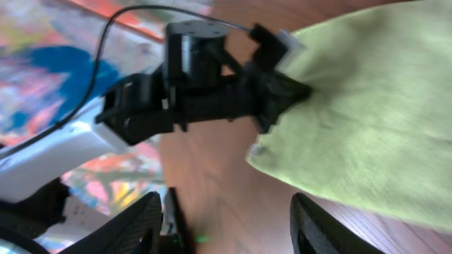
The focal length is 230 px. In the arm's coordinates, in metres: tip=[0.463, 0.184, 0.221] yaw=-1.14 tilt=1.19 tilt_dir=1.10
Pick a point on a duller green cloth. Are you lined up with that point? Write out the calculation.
Duller green cloth: pixel (357, 147)
Where the gripper would land if lowered straight down: (433, 216)
Error right in the image ≈ -0.054 m
Error up in the image ≈ 0.081 m
Image right, in the arm's axes = (cos(yaw), sin(yaw)) = (cos(-1.14), sin(-1.14)) = (0.418, -0.909)
Image up, in the arm's axes = (-sin(yaw), cos(yaw)) = (0.909, 0.418)
Move = error right · image right + error up · image up = -0.054 · (0.418, -0.909) + 0.081 · (0.909, 0.418) = (0.051, 0.083) m
Target = tip + move = (0.463, 0.184) + (0.051, 0.083) = (0.514, 0.267) m
Distance to move = √(0.051² + 0.083²) = 0.097 m
Lined up (within 0.02 m)? 0.097 ≥ 0.02, so no
